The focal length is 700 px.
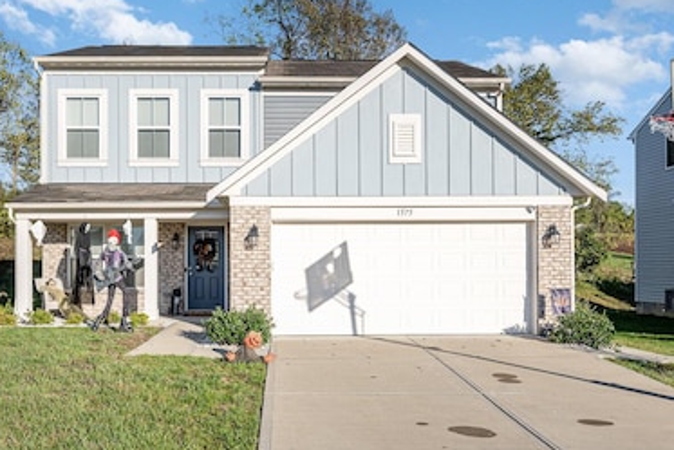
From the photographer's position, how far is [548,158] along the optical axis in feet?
42.3

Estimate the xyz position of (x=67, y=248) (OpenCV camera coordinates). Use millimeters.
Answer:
(-6330, 550, 16054)

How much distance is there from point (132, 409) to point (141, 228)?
30.2 feet

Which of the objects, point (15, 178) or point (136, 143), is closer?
point (136, 143)

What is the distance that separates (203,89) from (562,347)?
962 centimetres

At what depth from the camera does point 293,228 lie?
42.7ft

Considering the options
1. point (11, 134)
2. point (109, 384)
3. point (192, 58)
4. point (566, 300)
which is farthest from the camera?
point (11, 134)

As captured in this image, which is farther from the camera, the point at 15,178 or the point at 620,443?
the point at 15,178

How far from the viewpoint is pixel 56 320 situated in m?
14.6

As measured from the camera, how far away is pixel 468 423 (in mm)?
7101

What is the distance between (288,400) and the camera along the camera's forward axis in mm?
7894

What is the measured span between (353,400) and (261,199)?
17.8ft

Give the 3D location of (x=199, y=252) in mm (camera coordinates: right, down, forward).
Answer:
(-3313, 651, 16615)

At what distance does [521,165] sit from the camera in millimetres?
13083

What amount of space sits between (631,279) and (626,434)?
25483mm

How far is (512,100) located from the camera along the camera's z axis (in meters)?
32.3

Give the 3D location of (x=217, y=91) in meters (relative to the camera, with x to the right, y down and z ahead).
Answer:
(-2.79, -3.11, 16.15)

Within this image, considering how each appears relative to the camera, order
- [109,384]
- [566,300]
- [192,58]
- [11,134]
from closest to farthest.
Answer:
[109,384] < [566,300] < [192,58] < [11,134]

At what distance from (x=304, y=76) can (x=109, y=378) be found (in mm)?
9890

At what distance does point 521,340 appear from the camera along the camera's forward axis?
1265 cm

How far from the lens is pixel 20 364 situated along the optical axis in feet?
31.5

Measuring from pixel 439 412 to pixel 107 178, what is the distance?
438 inches

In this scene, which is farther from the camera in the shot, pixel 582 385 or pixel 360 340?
pixel 360 340
